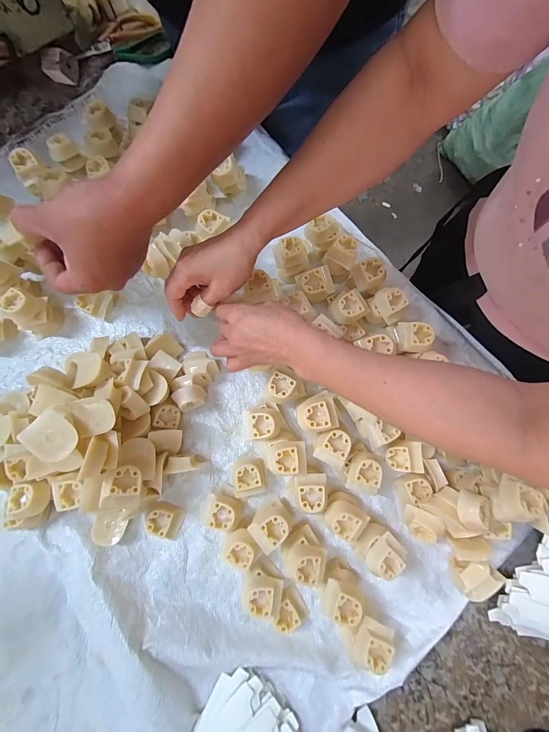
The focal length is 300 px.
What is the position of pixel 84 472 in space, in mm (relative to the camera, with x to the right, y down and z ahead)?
(-183, 102, 285)

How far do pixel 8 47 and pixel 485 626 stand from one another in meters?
1.00

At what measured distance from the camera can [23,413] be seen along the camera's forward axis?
1.195 feet

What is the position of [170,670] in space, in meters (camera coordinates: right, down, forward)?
(-0.115, 0.335, 0.326)

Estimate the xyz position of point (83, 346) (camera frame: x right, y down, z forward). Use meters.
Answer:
(-0.271, -0.028, 0.420)

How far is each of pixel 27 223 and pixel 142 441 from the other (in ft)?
0.78

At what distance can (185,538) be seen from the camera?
37.5 cm

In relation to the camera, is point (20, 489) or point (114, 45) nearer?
point (20, 489)

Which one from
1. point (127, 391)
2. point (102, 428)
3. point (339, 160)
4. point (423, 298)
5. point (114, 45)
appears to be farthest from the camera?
point (114, 45)

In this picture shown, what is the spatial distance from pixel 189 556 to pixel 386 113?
50.0 cm

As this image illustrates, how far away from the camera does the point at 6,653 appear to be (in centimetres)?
35.4

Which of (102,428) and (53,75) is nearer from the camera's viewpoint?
(102,428)

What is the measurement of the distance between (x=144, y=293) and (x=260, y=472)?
0.30 meters

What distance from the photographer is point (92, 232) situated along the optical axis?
0.25 metres

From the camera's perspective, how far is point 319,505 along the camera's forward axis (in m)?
0.34

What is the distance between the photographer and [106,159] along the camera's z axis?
1.360 feet

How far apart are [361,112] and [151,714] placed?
618 millimetres

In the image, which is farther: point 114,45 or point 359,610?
point 114,45

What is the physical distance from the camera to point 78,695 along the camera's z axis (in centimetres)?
33.9

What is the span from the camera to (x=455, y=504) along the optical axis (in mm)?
320

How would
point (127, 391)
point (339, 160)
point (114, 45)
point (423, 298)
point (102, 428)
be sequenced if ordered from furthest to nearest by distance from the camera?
point (114, 45) → point (423, 298) → point (127, 391) → point (102, 428) → point (339, 160)

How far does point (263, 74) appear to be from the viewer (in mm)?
196

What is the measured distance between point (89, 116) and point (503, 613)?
0.84 m
